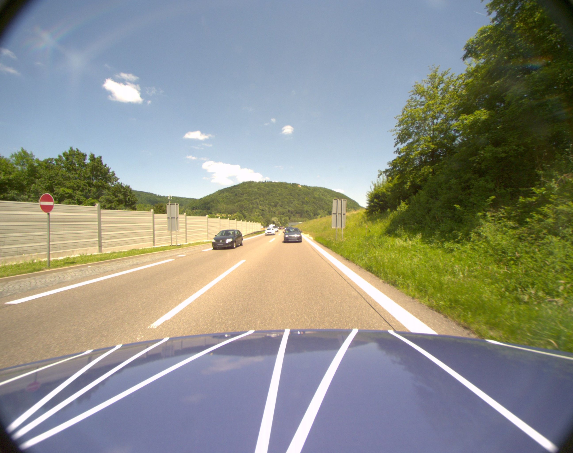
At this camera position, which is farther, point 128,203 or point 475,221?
point 128,203

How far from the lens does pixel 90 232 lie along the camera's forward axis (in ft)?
39.3

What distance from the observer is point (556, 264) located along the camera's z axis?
4391 millimetres

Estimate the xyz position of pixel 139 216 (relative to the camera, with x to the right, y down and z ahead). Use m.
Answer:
(-11.14, -0.94, 15.15)

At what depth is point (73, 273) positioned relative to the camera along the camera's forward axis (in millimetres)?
8095

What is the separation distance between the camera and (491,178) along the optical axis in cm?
876

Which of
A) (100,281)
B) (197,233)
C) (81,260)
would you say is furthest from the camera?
(197,233)

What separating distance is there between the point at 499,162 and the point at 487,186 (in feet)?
6.68

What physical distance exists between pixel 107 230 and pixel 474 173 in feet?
70.2

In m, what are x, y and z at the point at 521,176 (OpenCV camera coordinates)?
(9.46, -2.11, 8.13)

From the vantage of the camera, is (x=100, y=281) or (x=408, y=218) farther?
(x=408, y=218)

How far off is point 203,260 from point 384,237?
35.0ft

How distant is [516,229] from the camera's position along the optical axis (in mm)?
6194

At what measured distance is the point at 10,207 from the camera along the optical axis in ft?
29.3

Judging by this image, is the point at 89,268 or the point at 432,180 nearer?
the point at 89,268

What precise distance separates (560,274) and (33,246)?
18775 mm

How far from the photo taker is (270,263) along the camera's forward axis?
9.15 m

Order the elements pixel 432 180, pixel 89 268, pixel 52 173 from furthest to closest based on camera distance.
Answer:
pixel 52 173
pixel 432 180
pixel 89 268

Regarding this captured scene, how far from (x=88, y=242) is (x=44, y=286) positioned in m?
6.97

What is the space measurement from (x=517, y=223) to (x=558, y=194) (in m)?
1.72

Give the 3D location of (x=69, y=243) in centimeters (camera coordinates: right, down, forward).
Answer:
(-1192, 78, 1102)

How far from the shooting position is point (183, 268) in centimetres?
864

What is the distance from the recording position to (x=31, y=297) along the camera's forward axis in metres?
5.22
